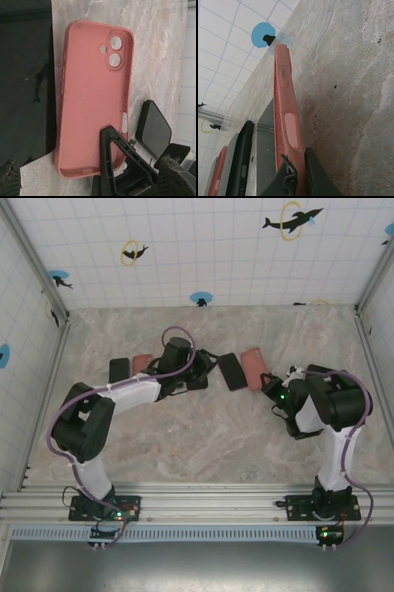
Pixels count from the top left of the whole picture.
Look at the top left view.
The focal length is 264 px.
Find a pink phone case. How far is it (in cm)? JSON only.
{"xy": [93, 95], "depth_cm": 26.1}
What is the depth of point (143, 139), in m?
0.411
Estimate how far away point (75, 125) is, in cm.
25.5
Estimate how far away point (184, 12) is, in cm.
61.8
